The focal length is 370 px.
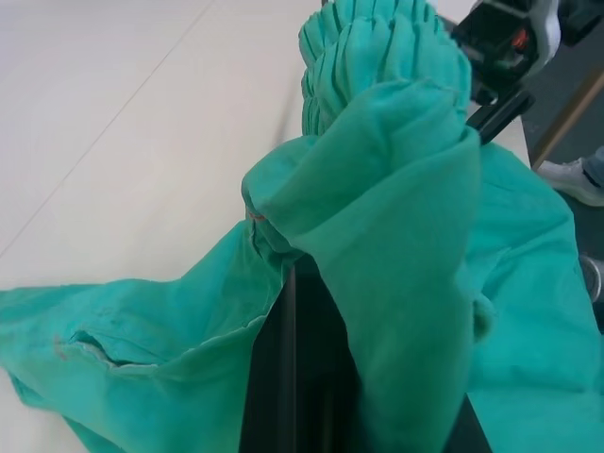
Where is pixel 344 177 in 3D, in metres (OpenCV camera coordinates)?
(0.007, -0.009, 0.065)

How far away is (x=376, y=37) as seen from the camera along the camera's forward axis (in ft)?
0.269

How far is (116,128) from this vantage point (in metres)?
0.326

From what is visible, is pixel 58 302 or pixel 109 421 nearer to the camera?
pixel 109 421

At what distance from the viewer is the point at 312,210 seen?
0.226ft

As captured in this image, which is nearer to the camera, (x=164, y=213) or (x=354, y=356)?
(x=354, y=356)

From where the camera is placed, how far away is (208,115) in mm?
340

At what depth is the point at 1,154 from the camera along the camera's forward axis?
304 millimetres

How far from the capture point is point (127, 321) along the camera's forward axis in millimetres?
190

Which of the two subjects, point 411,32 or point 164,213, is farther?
point 164,213

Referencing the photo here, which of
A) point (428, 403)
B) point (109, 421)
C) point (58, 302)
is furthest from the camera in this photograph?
point (58, 302)

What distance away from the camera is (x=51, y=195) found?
0.281 metres

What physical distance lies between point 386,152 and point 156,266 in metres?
0.222

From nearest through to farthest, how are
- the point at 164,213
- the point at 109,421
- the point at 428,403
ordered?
the point at 428,403 < the point at 109,421 < the point at 164,213

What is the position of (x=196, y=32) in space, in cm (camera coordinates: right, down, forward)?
(-12.0, -22.3, 41.9)

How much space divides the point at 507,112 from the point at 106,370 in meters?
0.259

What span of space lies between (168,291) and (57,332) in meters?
0.057

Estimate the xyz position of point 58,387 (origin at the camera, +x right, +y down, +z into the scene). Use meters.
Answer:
(-0.115, 0.075, 0.172)

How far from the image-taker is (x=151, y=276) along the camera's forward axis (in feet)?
0.809

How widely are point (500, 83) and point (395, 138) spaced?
223mm

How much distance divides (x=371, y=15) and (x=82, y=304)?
19.8cm

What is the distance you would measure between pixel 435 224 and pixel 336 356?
29 millimetres

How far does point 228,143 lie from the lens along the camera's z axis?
32.0 cm
